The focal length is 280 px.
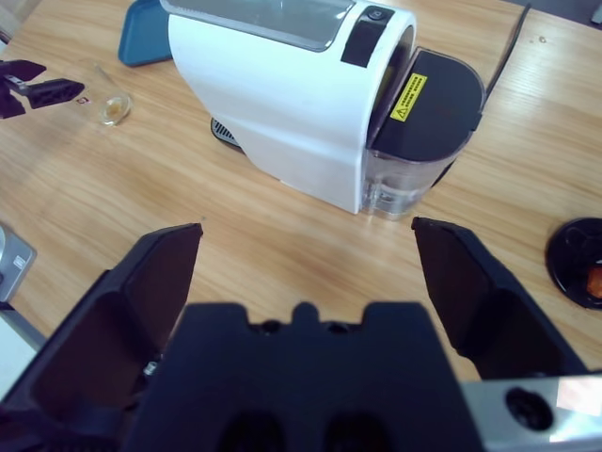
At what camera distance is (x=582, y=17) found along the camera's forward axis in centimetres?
120.6

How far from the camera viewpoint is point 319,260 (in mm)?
380

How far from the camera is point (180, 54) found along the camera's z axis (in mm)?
241

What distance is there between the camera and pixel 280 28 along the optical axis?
0.662 ft

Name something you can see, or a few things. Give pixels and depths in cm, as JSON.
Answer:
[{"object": "white coffee machine", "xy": [283, 94], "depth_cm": 22.3}]

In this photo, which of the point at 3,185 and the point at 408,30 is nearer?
the point at 408,30

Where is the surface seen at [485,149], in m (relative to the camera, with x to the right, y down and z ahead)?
(0.241, -0.122, 0.378)

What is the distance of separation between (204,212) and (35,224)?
0.318 meters

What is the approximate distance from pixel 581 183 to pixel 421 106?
28.8cm

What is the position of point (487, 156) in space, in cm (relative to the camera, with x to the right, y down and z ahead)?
(24.2, -11.1, 37.5)

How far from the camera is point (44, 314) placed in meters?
0.429

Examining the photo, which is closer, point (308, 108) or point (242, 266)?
point (308, 108)

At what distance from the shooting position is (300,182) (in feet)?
1.214

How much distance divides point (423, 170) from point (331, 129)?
8.2 centimetres

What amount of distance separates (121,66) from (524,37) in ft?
2.260

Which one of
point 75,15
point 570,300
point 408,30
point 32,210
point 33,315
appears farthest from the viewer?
point 75,15

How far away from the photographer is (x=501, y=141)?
377mm

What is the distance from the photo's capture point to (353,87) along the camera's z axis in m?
0.191
